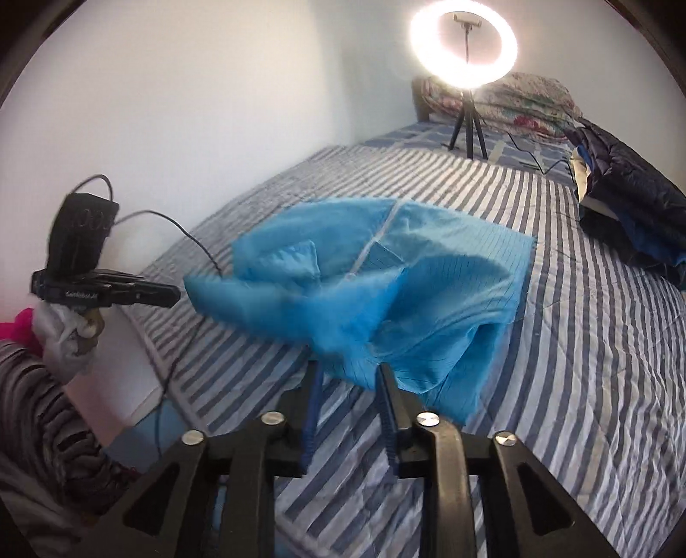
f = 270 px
The surface at 170,158 and the bed before folded floral quilts at 508,153: which of them is farther from the lens?
The bed before folded floral quilts at 508,153
Work out how far the surface at 458,445 is from the camera's viewpoint. (in cm)
5.9 cm
Which one is more distant from the lens: the surface at 335,73 or the surface at 403,174?
The surface at 335,73
Guess how far the surface at 481,261 is from the lens. (in cm)
22.1 cm
dist the surface at 557,184 to the bed before folded floral quilts at 508,153, in cm?
28.4 cm
please estimate depth for the surface at 235,98
(in cm)
51.9 cm
How far does the surface at 557,184 lie from the point of view of this shot, in cm?
46.7 cm
